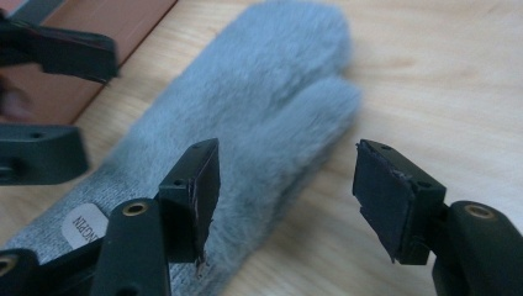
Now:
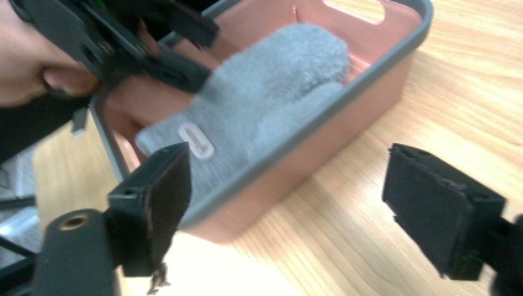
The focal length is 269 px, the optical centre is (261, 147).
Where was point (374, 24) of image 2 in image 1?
out of view
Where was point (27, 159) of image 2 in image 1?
out of view
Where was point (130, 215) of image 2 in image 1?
on the gripper
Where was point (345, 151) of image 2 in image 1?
[142, 45]
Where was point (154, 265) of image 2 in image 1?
on the gripper
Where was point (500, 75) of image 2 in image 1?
out of view
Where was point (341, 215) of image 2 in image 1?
[139, 87]
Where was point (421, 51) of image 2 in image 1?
out of view
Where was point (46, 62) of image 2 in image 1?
out of view
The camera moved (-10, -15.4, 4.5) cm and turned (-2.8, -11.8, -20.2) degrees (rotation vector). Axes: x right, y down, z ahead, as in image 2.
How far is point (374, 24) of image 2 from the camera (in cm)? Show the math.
Same point in image 1: out of view, so can't triangulate
Estimated depth ~ 25.4 cm
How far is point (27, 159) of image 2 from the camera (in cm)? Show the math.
Same point in image 1: out of view, so can't triangulate
Estimated depth ~ 123.3 cm
